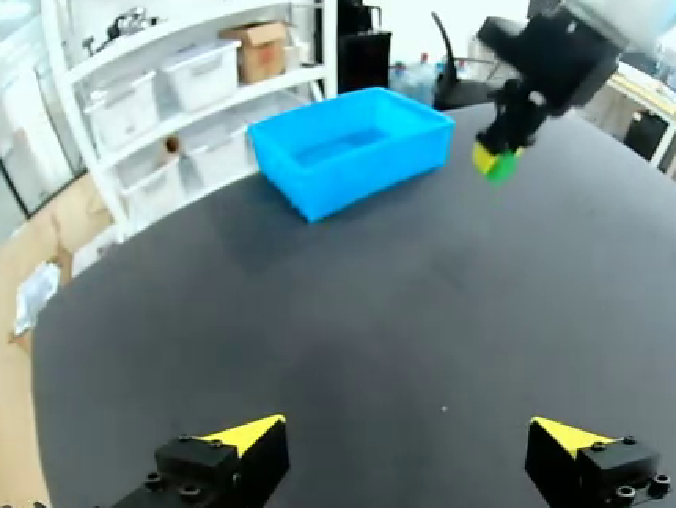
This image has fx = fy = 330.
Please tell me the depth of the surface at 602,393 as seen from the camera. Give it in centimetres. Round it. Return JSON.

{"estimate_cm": 20}

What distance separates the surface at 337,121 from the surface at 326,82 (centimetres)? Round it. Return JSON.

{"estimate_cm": 115}

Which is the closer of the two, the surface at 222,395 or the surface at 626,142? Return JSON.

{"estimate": "surface at 222,395"}

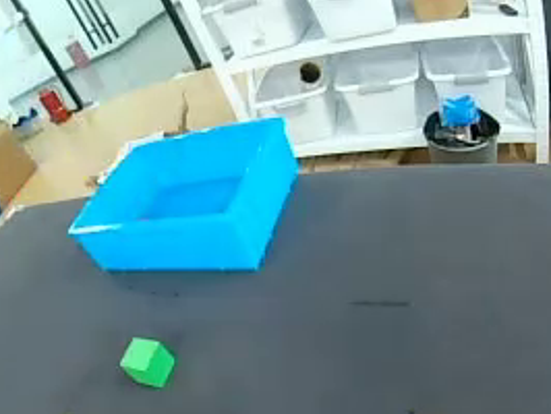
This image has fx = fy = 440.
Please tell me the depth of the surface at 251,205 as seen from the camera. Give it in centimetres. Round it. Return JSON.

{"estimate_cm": 40}

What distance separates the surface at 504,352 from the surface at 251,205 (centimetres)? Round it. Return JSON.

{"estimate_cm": 25}

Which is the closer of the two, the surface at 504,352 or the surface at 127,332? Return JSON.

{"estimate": "surface at 504,352"}

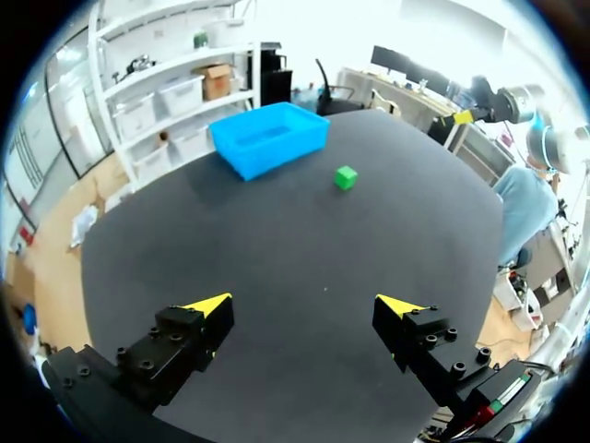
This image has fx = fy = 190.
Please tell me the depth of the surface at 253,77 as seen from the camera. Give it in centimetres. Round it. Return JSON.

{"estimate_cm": 112}

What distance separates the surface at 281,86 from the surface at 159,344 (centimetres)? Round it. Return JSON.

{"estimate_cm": 190}

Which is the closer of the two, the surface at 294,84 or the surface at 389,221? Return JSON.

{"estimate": "surface at 389,221"}

